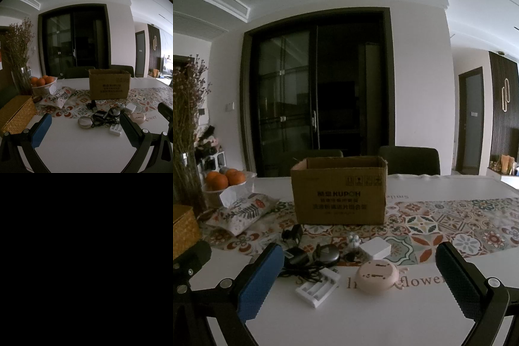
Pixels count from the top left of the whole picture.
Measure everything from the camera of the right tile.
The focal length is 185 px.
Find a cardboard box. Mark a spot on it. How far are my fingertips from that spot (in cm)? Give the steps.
Where the fingertips would meet: pixel (360, 241), depth: about 12.9 cm
Cardboard box: pixel (340, 191), depth: about 41.8 cm
Ahead = object depth - fingertip depth = 41.8 - 12.9 = 28.9 cm
Right of the fingertips: about -4.3 cm
Down from the fingertips: about -3.4 cm
Straight-line distance = sqrt(ahead^2 + right^2 + down^2) = sqrt(28.9^2 + (-4.3)^2 + (-3.4)^2) = 29.4 cm
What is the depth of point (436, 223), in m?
0.460
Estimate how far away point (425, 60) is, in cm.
129.7
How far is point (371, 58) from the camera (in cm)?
149.4
